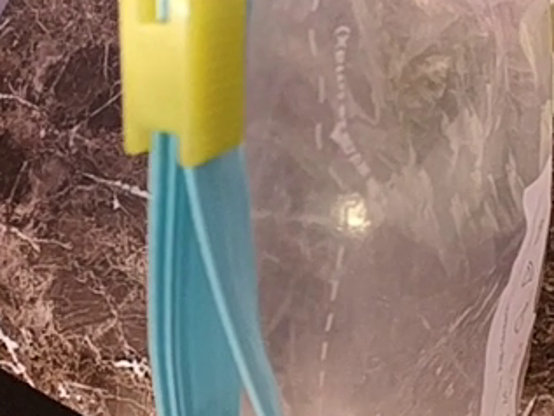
Which is nearer to the camera, would you say: the spot at <537, 325> or the spot at <191, 49>?
spot at <191, 49>
what depth is the spot at <25, 14> at
(Unit: mm)
562
Which is at a greater distance from the camera, the spot at <96, 287> or the spot at <23, 119>?
spot at <23, 119>
Work out how far the spot at <542, 315> is from the camera's viewpoint. (Unit: mm)
269
Is the spot at <112, 60> less than 900mm out from the lens?
Yes
Checking: how far is the spot at <191, 49> from the spot at <25, 14>, in mm?
600
distance the spot at <23, 119> and the spot at <112, 60>
(Unit: mm)
112
